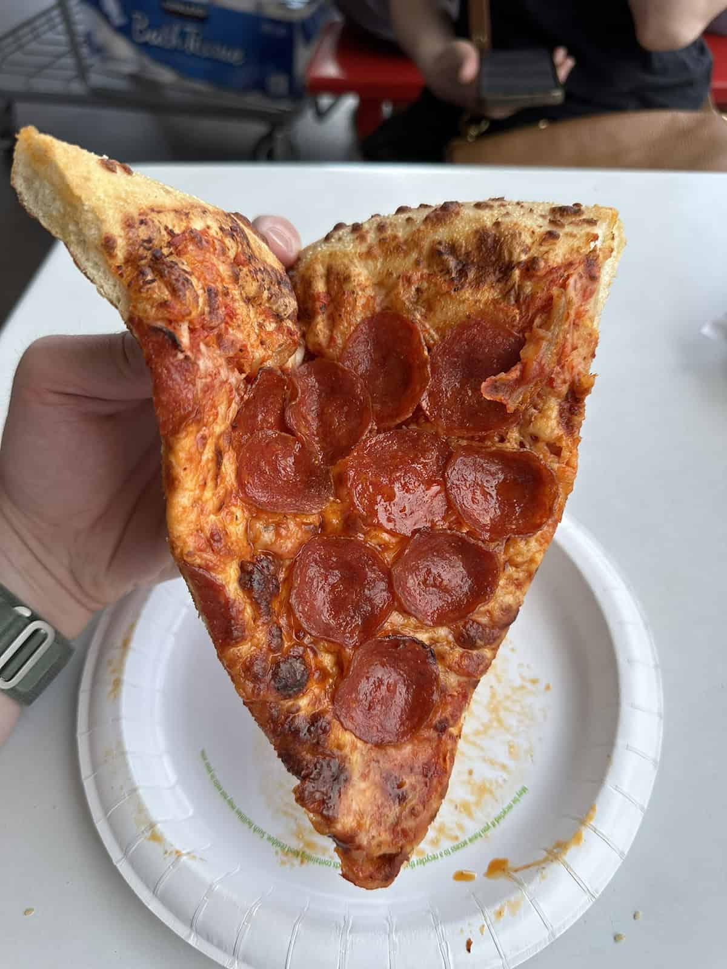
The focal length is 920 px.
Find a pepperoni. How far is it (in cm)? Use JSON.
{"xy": [469, 376], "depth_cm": 31.9}
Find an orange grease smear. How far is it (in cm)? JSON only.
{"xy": [551, 854], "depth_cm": 32.9}
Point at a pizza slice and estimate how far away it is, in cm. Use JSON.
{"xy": [350, 455], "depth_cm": 31.5}
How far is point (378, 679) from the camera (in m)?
0.305
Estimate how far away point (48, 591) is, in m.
0.391
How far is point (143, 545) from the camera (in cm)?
41.0
